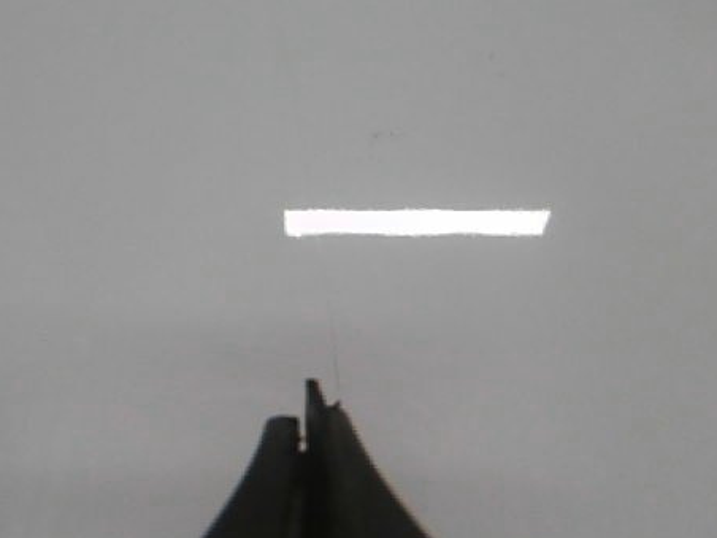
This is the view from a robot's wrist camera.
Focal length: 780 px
[request] distance camera the surface at (559, 527)
[reply] 0.327 m
[request] The surface at (88, 13): less than 0.6 m from camera?
[reply] yes
[request] Checking: how far is the surface at (429, 45) from my camera right now?
[reply] 0.326 m
[request] Is the surface at (340, 365) less than 0.45 m away from where the picture was taken?
[reply] yes
